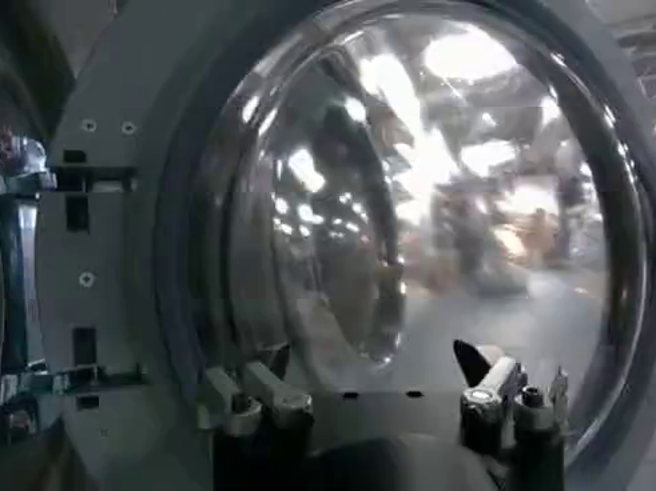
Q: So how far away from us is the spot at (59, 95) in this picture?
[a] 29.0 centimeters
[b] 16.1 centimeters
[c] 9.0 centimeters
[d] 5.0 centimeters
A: a
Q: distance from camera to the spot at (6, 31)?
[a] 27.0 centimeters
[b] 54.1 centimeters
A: a
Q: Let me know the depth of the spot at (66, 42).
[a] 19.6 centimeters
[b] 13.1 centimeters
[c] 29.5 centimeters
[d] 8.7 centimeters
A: c
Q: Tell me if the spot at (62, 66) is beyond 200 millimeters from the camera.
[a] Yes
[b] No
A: a
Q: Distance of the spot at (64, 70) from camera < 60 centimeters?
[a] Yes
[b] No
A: a
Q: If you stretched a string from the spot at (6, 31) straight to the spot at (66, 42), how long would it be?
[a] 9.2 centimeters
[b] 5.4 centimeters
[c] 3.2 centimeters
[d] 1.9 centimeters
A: c
